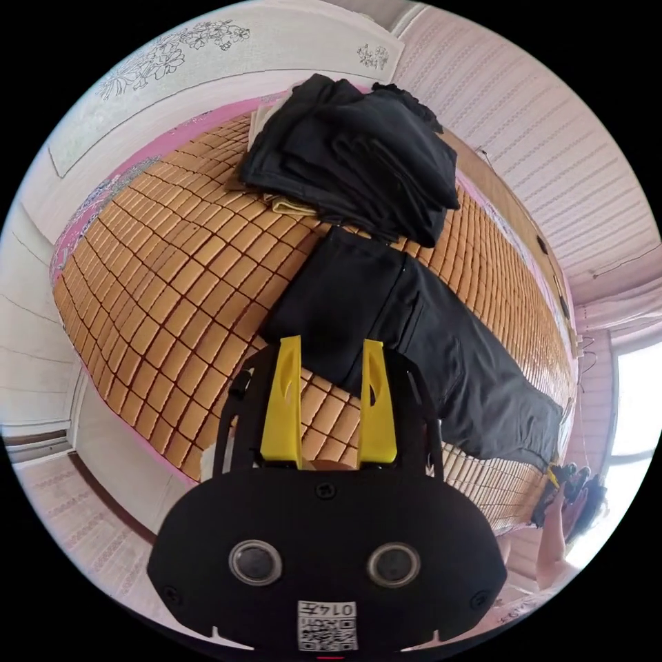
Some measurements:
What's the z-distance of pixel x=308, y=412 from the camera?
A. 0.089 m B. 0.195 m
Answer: B.
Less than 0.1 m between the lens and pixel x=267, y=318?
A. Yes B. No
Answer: B.
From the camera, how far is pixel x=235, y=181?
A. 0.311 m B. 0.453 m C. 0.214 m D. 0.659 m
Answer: C.
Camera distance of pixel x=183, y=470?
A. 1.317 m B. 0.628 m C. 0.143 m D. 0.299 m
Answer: C.
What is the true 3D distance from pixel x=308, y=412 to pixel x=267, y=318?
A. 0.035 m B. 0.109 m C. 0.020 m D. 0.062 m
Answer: B.
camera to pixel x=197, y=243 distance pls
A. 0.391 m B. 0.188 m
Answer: B.
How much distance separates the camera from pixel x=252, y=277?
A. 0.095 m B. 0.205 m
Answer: B.
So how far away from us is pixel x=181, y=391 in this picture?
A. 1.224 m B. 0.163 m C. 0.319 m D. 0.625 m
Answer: B.
